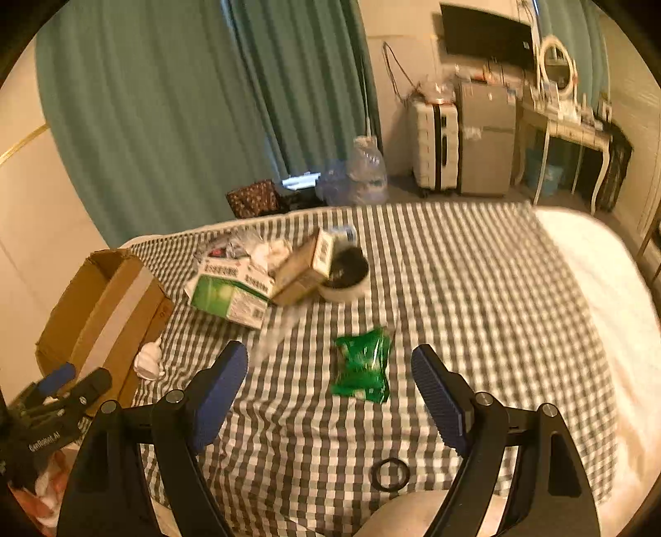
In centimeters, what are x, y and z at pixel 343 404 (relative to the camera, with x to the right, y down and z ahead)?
(1.3, 13.6, 24.6)

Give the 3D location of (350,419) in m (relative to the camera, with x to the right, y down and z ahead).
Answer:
(0.020, 0.148, 0.231)

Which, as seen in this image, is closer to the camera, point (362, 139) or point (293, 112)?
point (362, 139)

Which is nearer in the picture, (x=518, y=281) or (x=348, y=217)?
(x=518, y=281)

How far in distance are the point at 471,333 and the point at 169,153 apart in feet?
4.08

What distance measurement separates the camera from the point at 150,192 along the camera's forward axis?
2.660 ft

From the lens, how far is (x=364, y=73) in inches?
51.64

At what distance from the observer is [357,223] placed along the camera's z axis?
431 mm

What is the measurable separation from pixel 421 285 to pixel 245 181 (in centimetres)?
157.5

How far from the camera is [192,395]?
0.229 feet

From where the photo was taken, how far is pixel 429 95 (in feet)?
3.60

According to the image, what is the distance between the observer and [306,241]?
33.2 centimetres

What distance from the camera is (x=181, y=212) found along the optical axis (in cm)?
99.8

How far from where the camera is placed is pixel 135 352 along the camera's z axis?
1.015ft

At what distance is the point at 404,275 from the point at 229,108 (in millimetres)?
1608

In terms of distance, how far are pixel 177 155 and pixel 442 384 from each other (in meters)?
1.28

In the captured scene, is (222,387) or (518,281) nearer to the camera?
(222,387)

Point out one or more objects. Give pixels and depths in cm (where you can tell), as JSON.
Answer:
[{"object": "black ring", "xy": [390, 474]}, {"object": "green packet", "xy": [363, 368], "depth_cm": 25.3}]
